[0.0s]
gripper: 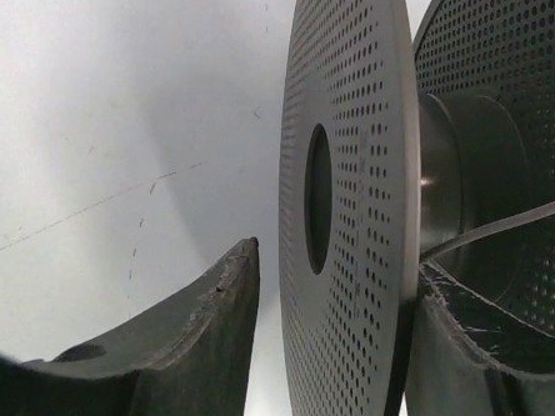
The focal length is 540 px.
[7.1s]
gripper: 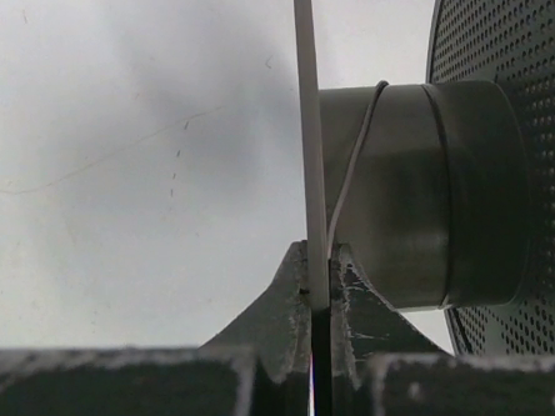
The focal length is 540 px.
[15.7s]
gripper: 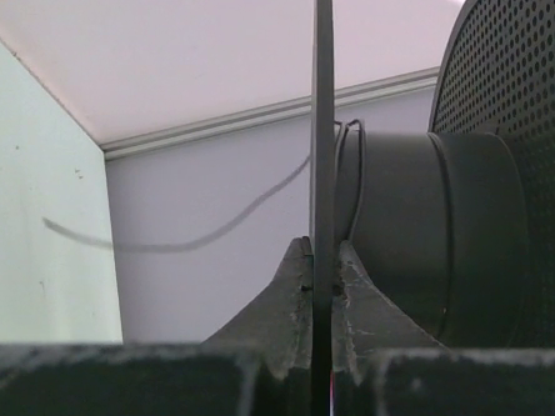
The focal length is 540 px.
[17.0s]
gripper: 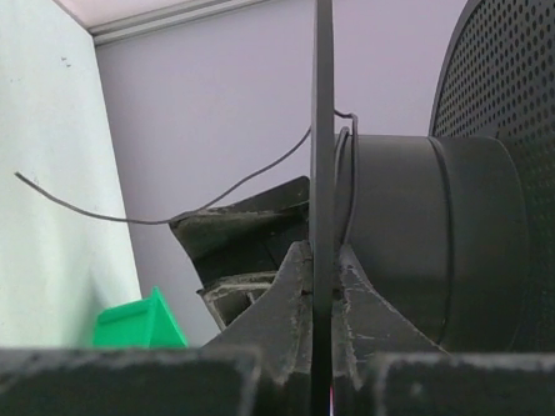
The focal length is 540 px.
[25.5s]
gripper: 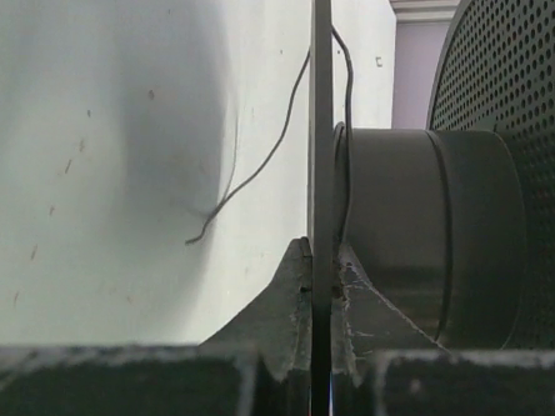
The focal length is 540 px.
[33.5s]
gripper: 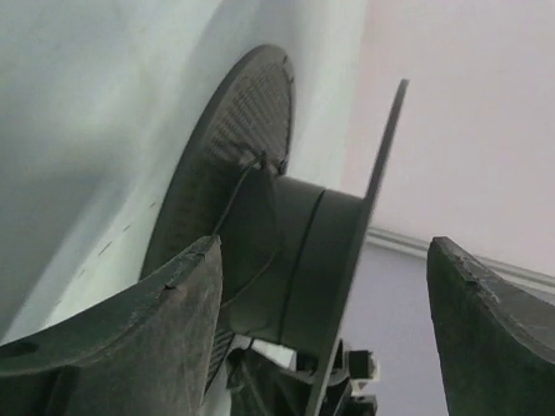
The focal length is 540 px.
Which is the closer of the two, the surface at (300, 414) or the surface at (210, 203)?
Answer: the surface at (210, 203)
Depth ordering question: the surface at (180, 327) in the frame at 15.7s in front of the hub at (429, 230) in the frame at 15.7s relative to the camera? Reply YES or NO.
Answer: NO
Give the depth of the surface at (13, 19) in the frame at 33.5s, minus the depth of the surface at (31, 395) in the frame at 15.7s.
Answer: 2.4 inches
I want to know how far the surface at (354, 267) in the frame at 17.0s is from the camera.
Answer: 4.7 inches
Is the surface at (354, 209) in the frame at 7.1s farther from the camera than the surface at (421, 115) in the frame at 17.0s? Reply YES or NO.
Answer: NO
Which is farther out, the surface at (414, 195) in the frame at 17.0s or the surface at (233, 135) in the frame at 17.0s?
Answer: the surface at (233, 135) in the frame at 17.0s
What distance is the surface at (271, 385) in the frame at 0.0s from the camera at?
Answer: 10.9 inches
